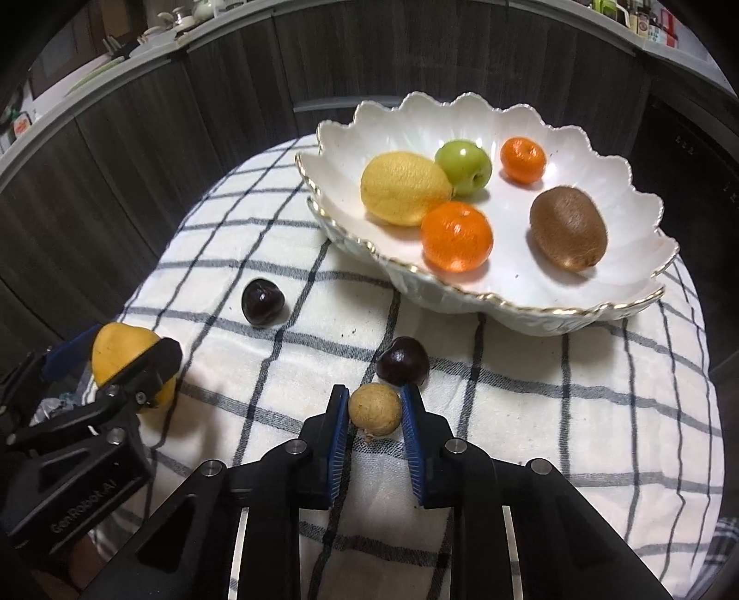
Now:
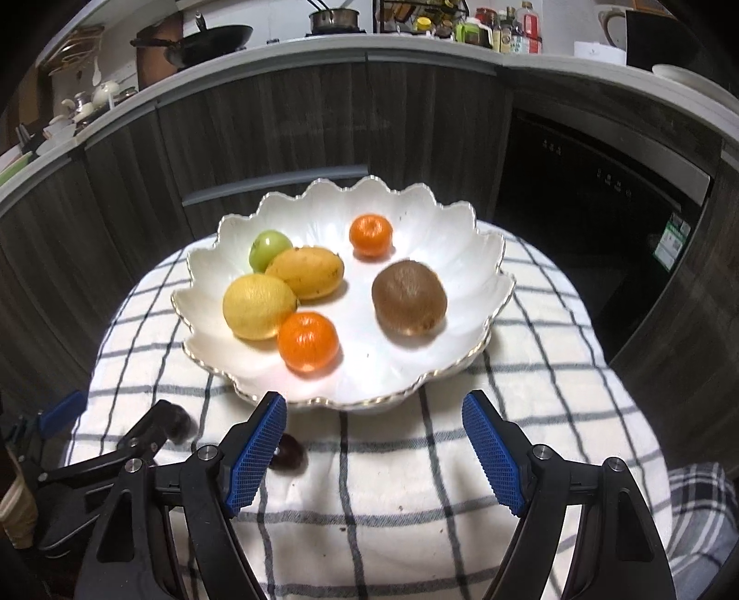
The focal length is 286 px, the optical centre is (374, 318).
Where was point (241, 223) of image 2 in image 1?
[381, 112]
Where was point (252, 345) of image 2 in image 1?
[386, 230]
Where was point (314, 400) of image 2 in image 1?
[486, 297]
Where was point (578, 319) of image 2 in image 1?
[696, 318]
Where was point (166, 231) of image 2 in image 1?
[271, 135]
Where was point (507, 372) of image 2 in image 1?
[640, 344]
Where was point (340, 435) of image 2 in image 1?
[472, 358]
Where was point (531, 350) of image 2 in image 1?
[660, 330]
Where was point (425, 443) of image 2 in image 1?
[560, 393]
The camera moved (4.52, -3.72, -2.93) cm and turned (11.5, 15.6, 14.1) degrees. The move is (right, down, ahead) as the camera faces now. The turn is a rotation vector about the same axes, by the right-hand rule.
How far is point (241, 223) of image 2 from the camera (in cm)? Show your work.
Match in image 1: (381, 112)
Lens distortion: too large to triangulate
Estimated depth ≈ 28.2 cm
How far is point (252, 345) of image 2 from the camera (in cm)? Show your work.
Match in image 1: (386, 230)
Lens distortion: too large to triangulate
Estimated depth ≈ 22.5 cm
